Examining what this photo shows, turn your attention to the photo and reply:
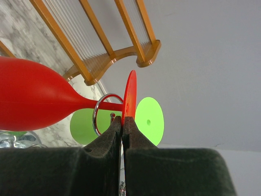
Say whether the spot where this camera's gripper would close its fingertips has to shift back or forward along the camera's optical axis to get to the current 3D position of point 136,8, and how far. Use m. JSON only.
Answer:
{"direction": "forward", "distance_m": 0.202}

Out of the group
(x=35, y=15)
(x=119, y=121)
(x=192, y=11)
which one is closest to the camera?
(x=119, y=121)

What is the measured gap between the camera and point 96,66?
1.433 feet

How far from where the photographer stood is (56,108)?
0.502 ft

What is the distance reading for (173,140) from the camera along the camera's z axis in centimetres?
73.3

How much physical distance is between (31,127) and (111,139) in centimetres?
11.0

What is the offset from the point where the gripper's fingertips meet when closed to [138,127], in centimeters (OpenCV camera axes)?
(1.7, 2.2, 7.5)

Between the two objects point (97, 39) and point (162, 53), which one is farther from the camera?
point (162, 53)

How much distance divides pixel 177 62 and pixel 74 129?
0.358 meters

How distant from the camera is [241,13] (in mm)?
367

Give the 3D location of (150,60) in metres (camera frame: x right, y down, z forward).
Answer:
(0.040, -0.081, 0.340)

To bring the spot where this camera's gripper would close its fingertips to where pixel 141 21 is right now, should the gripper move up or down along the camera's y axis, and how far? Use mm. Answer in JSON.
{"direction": "up", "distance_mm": 196}

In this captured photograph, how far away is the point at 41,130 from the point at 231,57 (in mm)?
555

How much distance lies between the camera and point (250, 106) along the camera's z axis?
1.619ft

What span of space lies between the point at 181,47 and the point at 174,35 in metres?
0.039

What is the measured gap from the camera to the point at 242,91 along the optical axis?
473mm

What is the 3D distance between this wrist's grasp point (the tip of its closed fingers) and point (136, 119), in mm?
74

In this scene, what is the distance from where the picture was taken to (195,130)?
0.641 m

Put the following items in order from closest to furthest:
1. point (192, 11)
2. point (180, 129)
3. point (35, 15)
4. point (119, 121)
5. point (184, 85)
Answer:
point (119, 121) → point (192, 11) → point (35, 15) → point (184, 85) → point (180, 129)

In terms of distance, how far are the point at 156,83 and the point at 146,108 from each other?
0.346 meters

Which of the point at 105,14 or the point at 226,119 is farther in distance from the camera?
the point at 226,119

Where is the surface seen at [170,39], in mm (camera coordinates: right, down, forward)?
(114, -172, 463)

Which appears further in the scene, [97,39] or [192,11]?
[97,39]

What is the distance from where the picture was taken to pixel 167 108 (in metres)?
0.629

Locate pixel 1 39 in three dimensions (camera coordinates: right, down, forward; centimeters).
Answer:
(-30.3, -13.8, 37.1)

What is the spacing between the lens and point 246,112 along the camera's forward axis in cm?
50.9

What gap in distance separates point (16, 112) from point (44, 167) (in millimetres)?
141
